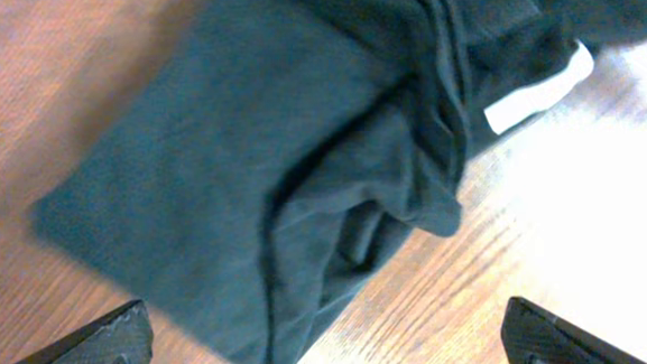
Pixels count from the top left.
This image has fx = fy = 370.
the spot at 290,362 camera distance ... 222 mm.
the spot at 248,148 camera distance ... 180 mm.
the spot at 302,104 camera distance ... 181 mm.
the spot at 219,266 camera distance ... 189 mm.
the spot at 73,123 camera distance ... 206 mm.
